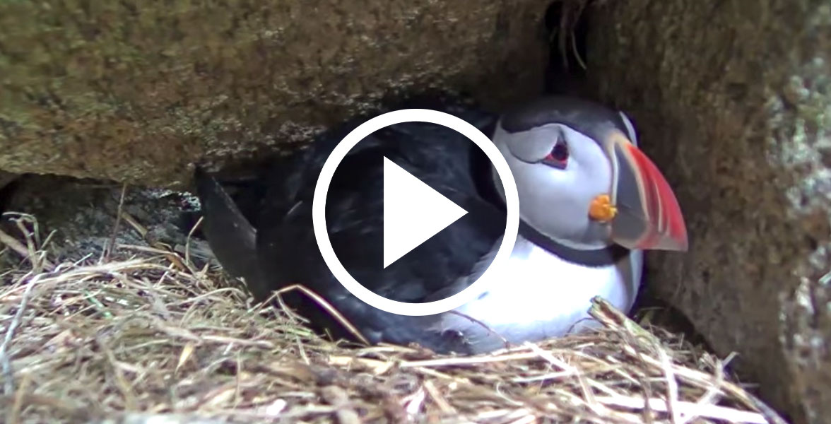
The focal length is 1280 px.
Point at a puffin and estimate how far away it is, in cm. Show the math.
Pixel: (540, 268)
Opposite edges: (208, 241), (680, 208)
Span in pixels = √((680 − 208)² + (241 − 208)²) = 473 px
True span ≈ 22.0 cm
Distance = focal length × true span / span in pixels = 1280 × 22.0 / 473 = 59.5 cm
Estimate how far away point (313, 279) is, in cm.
59.6
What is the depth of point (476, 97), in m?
0.683
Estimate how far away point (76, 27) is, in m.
0.548
